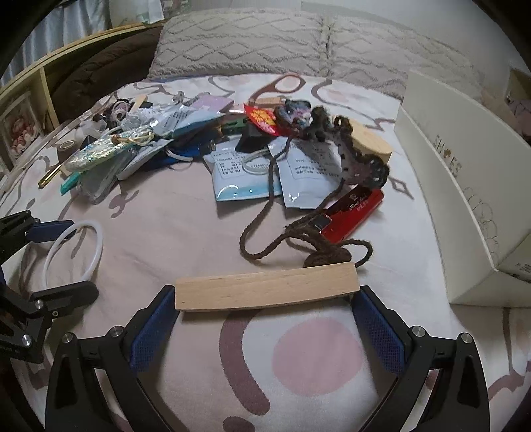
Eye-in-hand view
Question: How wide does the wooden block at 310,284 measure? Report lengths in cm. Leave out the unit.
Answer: 1.7

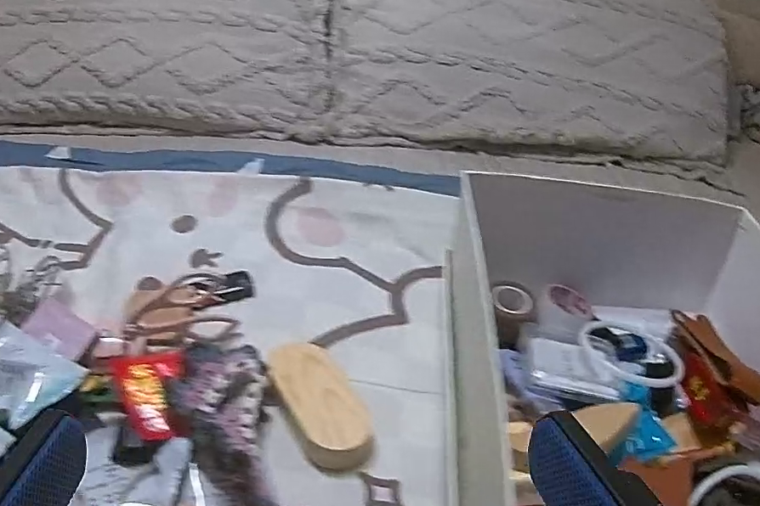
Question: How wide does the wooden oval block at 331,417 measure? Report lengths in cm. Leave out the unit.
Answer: 4.2

